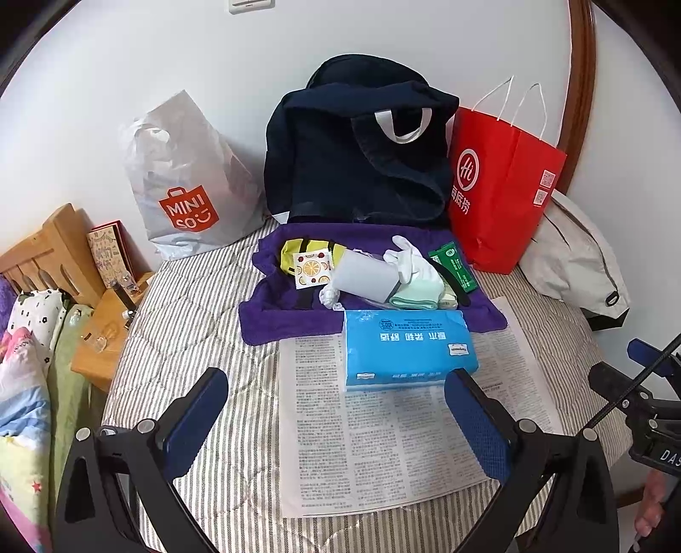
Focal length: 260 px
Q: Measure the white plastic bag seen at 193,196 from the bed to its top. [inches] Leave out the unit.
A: 11.5
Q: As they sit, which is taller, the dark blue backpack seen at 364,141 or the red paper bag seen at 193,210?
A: dark blue backpack
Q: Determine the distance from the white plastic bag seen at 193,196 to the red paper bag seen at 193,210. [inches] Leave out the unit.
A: 1.2
